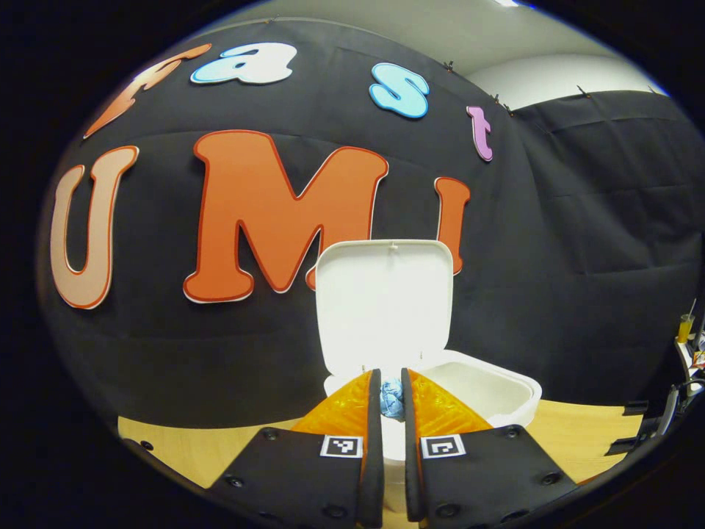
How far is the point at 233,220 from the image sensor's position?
31.1cm

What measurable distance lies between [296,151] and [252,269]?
225mm

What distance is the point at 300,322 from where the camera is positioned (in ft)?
1.32

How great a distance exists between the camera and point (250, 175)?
31.0 centimetres

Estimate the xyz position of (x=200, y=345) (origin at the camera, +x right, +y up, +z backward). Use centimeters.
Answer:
(-25.5, -14.4, -30.3)

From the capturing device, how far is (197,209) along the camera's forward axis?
27.6cm

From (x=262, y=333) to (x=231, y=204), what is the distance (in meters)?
0.24

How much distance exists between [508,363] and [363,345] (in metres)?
0.61

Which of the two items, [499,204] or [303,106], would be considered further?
[499,204]

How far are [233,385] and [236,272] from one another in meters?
0.24

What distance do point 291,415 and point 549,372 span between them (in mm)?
780

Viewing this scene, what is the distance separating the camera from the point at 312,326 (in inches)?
16.40

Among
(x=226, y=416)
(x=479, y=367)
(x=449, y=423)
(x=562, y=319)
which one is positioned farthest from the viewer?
(x=562, y=319)

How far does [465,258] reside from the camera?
62.7cm

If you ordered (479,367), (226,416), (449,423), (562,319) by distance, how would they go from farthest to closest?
(562,319) > (226,416) > (479,367) > (449,423)

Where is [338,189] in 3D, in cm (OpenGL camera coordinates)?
(-2.7, 15.0, -39.5)

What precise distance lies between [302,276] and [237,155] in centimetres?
25.0

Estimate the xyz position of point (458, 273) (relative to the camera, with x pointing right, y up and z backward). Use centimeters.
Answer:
(29.8, -2.9, -61.5)

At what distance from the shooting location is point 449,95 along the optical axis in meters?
0.50

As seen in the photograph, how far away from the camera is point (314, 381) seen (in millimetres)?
432

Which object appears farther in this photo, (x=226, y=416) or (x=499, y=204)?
(x=499, y=204)

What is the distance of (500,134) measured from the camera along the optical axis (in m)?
0.66

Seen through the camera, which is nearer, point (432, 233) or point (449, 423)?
point (449, 423)
